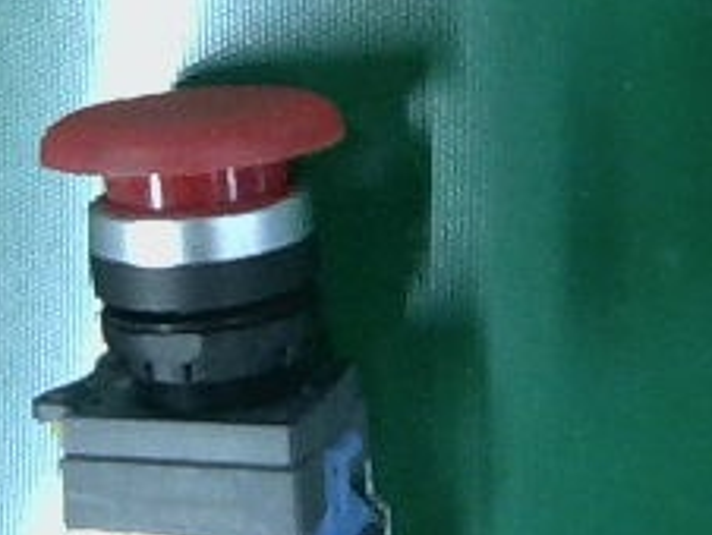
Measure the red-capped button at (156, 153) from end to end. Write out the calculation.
Physical span: about 3.6 cm
Endpoints: (42, 159), (328, 145)
Span in the image = sqrt((328 - 42)^2 + (159 - 145)^2) = 286 px
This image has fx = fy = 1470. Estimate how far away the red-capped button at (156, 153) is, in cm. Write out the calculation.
Distance = focal length * physical span / span in the image = 1470 * 3.6 / 286 = 18.5 cm
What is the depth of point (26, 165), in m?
0.220
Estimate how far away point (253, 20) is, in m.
0.208
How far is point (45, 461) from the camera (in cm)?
22.7
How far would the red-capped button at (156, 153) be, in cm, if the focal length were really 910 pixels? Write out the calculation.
Distance = focal length * physical span / span in the image = 910 * 3.6 / 286 = 11.5 cm
